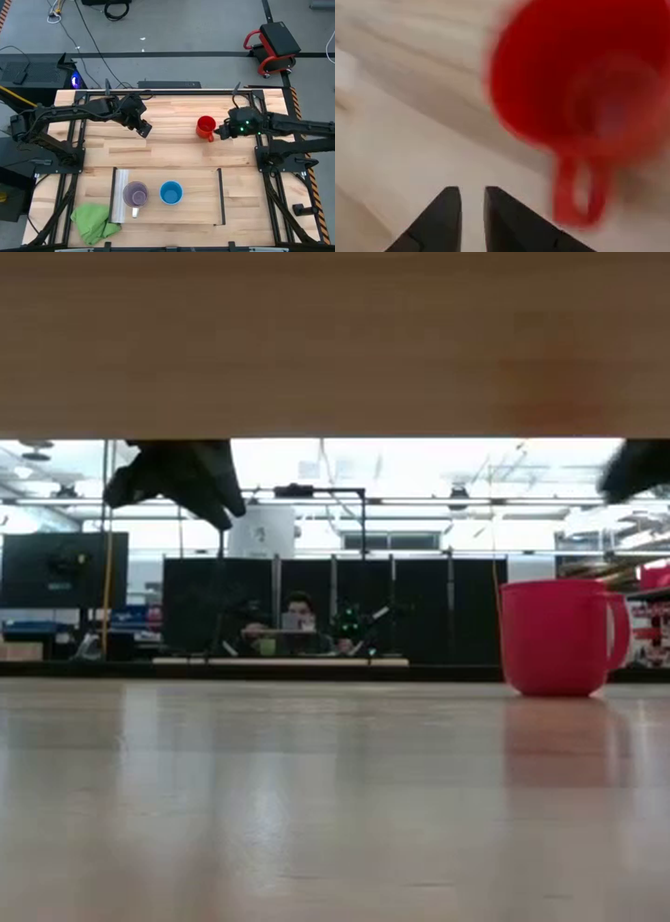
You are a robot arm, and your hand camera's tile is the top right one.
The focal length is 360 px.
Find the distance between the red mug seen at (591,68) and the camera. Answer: approximately 9.8 inches
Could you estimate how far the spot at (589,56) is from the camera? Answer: approximately 9.5 inches
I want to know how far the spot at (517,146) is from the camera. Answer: approximately 10.4 inches
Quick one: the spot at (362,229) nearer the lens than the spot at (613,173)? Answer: no
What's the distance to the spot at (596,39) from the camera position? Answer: approximately 9.2 inches
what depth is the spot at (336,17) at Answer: approximately 16.8 inches
